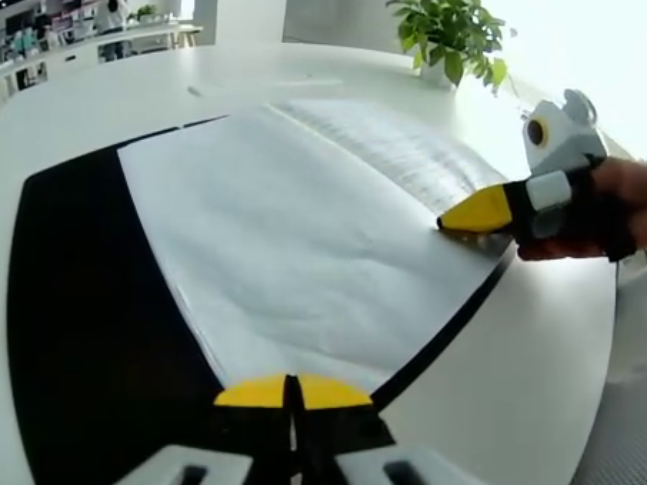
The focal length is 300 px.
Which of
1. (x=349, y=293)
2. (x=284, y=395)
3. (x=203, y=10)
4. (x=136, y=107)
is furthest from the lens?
(x=203, y=10)

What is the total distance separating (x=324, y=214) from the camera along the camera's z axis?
0.668 ft

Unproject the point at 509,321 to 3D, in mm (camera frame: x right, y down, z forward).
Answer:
(124, 52, 167)

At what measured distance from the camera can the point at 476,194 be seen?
0.587 feet

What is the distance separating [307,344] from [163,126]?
291mm

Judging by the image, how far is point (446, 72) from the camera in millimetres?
682

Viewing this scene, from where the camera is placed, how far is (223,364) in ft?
0.39

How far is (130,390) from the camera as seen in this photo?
0.10 meters

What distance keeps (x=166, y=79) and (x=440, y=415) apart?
1.996ft

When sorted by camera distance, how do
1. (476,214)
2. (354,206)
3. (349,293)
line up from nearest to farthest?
(349,293)
(476,214)
(354,206)

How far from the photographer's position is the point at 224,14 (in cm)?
198.6

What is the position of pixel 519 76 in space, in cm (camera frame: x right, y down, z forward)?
(153.3, -123.1, 166.8)

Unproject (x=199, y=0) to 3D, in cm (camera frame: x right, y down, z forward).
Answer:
(-110.4, -231.5, 198.4)

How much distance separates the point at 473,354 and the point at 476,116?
60.7cm

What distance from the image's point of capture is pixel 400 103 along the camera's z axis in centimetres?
48.9

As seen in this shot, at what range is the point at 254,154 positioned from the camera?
251 mm

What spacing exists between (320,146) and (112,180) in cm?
19.1

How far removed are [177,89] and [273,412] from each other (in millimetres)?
484

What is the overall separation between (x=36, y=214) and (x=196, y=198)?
0.14 metres

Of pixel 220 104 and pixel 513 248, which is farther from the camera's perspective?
pixel 220 104

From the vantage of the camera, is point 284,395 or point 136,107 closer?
point 284,395

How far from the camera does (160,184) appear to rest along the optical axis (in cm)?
20.5

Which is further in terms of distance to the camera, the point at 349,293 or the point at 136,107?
the point at 136,107
